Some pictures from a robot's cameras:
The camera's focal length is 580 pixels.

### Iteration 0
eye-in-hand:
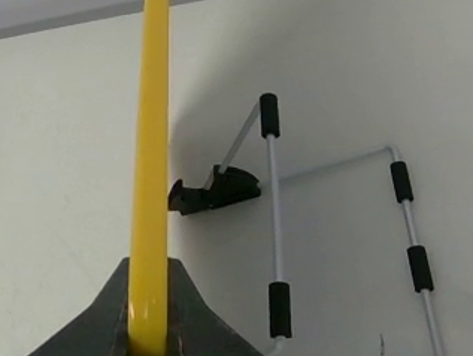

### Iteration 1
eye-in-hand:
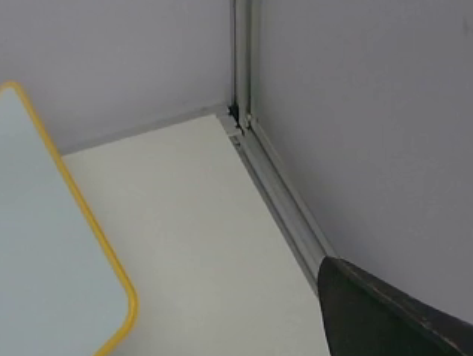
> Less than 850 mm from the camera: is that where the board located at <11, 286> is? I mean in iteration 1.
Yes.
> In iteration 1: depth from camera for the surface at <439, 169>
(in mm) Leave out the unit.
507
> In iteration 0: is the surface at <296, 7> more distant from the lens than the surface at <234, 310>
Yes.
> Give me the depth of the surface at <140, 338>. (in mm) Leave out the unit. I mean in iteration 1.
616
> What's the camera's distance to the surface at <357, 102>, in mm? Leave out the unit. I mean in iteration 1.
601
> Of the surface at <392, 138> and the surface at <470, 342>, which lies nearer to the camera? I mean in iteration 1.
surface at <470, 342>
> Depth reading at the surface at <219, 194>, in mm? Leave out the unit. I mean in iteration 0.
446
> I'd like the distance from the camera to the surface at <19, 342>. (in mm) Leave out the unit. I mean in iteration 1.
487
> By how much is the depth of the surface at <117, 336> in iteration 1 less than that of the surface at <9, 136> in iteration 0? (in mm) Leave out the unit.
228
